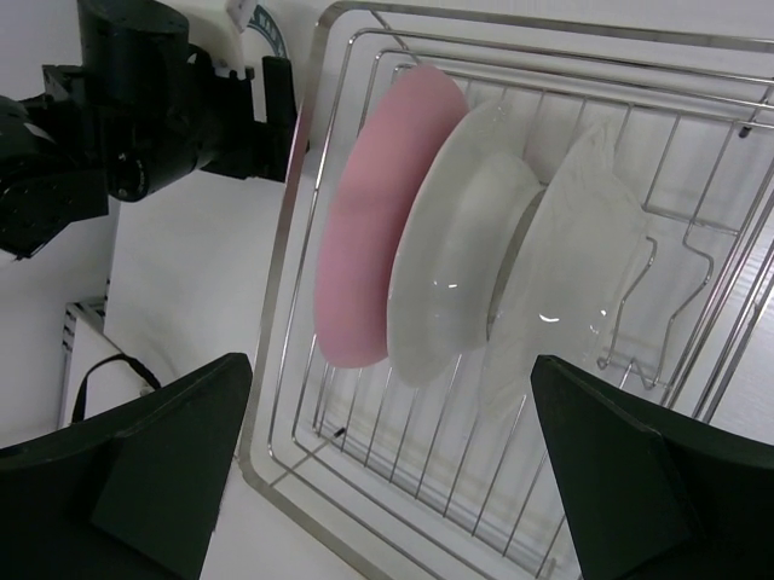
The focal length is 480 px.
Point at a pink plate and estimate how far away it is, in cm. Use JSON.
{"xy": [402, 138], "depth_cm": 23.0}
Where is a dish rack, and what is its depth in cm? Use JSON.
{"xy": [417, 486], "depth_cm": 45.9}
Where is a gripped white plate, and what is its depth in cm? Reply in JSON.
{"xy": [477, 192], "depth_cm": 24.2}
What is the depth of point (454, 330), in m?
0.26
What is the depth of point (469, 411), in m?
0.42
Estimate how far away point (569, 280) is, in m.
0.21
